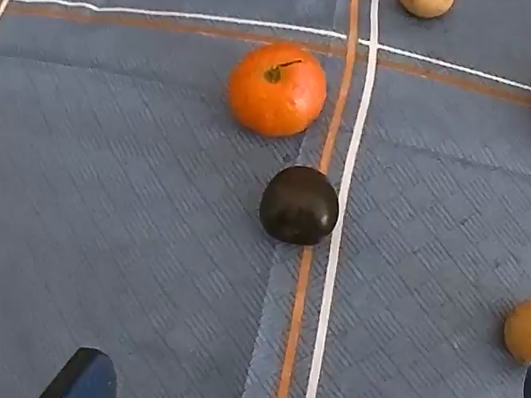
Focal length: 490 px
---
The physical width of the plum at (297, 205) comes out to one inch.
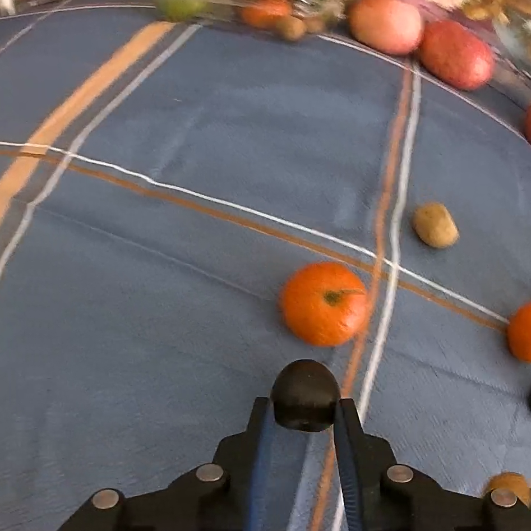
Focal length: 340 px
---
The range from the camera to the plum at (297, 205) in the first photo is seven inches.
